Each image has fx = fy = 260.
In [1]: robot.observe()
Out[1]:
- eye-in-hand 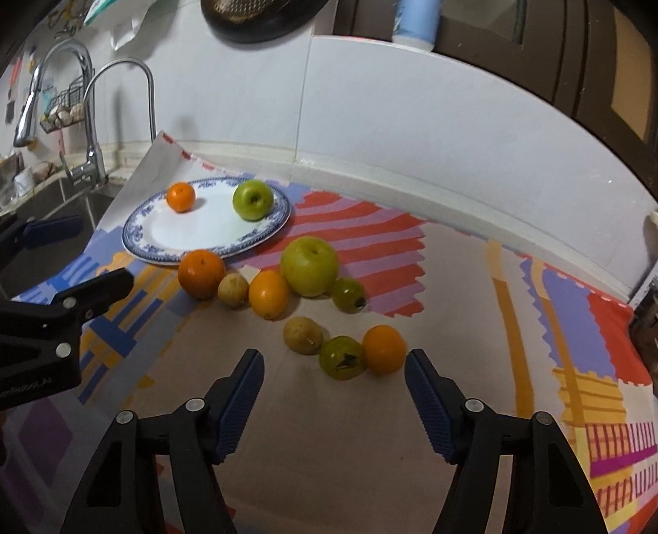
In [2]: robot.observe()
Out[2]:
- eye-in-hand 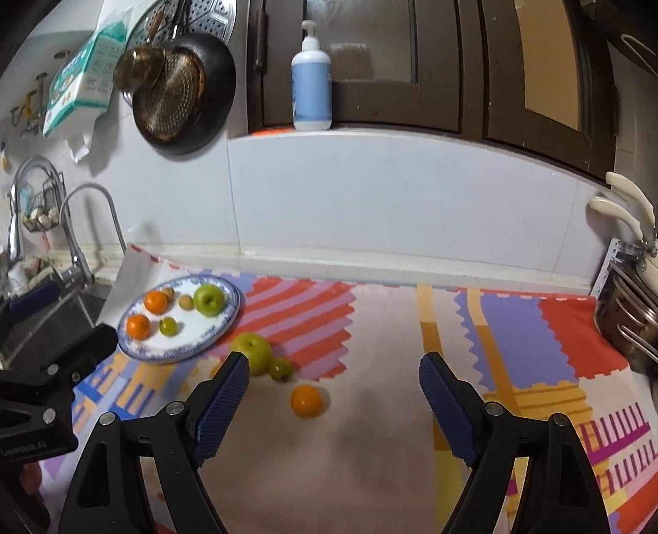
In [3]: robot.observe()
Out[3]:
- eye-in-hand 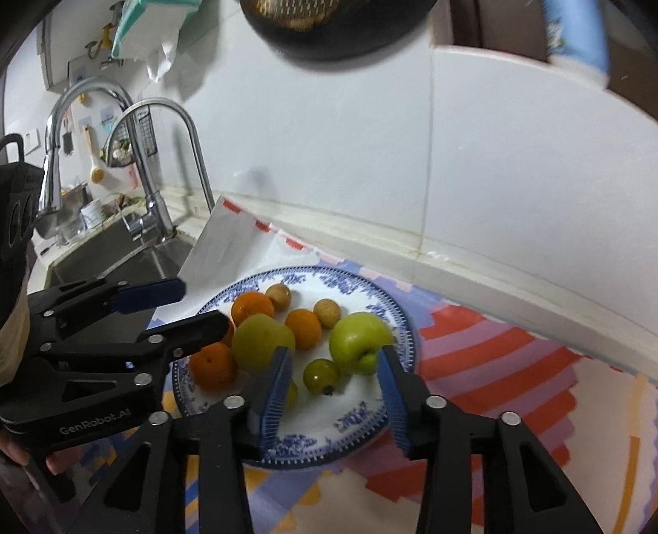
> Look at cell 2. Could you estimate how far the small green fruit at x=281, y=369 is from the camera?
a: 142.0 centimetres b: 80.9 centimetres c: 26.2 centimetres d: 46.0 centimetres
c
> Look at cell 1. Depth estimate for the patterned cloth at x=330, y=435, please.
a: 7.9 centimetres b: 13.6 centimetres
b
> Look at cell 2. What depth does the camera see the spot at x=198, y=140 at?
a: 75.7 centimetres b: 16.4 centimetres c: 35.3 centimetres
c
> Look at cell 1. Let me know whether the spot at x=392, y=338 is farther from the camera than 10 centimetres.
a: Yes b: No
a
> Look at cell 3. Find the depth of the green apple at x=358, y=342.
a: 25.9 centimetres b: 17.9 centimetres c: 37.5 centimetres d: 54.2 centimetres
b
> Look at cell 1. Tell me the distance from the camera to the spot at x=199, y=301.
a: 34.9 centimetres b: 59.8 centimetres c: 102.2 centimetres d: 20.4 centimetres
d
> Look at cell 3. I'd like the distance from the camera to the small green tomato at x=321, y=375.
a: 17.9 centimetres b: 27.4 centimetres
a
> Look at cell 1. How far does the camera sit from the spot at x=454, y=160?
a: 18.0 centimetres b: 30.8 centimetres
b
